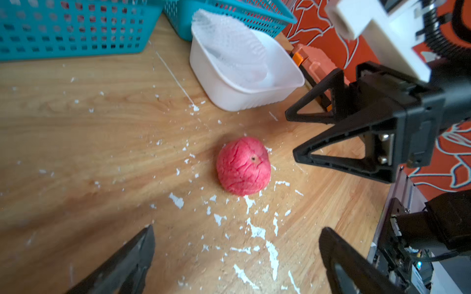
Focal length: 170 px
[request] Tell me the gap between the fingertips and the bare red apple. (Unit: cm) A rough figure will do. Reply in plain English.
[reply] Distance from the fingertips to the bare red apple: 10 cm.
